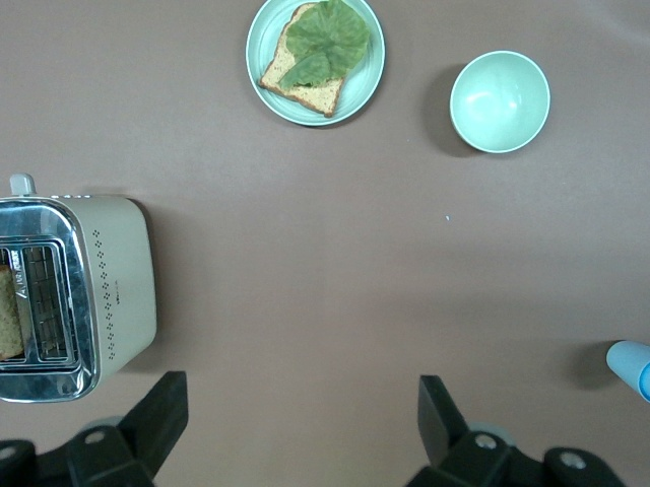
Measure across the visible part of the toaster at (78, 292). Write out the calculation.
Actual size ≈ 25.4 cm
Endpoints: (78, 196), (78, 398)
Apparent size = 398 - 196 = 202 px
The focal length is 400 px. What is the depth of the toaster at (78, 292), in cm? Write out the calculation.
Distance from the camera = focal length · actual size / apparent size = 400 · 25.4 / 202 = 50.3 cm
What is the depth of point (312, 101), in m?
0.571
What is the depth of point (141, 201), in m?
0.621
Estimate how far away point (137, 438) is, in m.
0.116
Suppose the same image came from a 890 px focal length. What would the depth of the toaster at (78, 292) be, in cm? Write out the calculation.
Distance from the camera = focal length · actual size / apparent size = 890 · 25.4 / 202 = 111.9 cm
